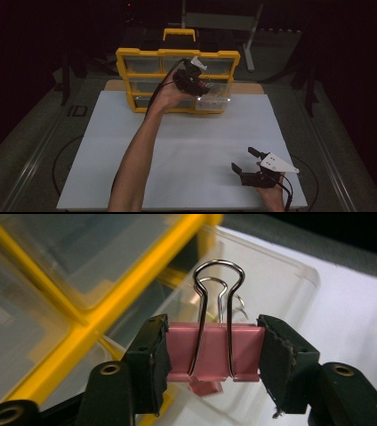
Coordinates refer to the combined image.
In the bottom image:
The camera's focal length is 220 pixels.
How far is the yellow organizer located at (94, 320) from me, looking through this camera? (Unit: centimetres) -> 12.0cm
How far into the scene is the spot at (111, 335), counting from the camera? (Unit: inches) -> 5.4in
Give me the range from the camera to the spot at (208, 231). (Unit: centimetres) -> 17.6cm
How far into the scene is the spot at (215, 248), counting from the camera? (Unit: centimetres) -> 17.7cm
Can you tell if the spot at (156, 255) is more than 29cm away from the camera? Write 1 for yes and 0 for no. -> 0
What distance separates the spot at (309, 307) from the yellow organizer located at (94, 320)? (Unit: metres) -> 0.350m
